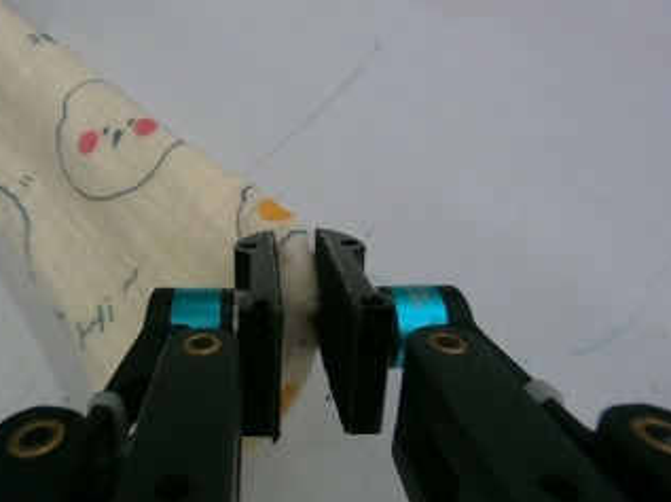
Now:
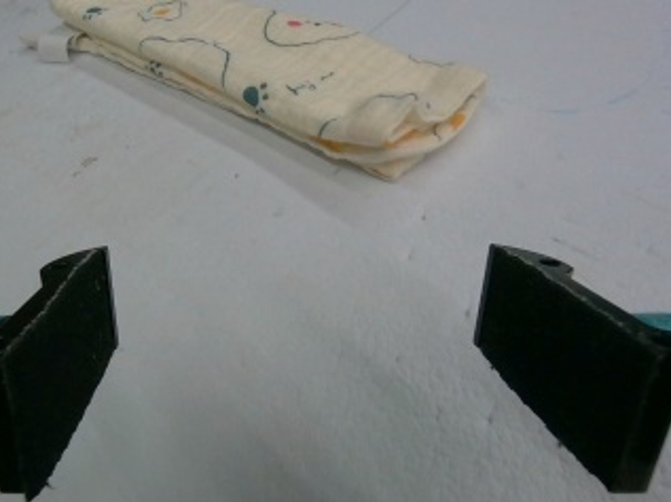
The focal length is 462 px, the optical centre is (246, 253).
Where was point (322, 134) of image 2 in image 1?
hidden
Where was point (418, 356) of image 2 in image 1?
out of view
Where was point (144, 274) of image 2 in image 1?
out of view
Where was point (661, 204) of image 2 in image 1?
out of view
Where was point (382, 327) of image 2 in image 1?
out of view
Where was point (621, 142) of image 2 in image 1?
hidden
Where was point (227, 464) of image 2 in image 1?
out of view
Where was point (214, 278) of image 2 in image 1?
out of view
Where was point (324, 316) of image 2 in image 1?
out of view
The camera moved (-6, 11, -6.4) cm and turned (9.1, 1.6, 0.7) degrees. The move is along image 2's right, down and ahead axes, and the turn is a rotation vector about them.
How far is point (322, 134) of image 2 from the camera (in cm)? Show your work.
Same point in image 1: hidden, so can't triangulate
Estimated depth ~ 18.4 cm
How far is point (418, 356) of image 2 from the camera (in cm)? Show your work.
Same point in image 1: out of view, so can't triangulate
Estimated depth ~ 13.8 cm
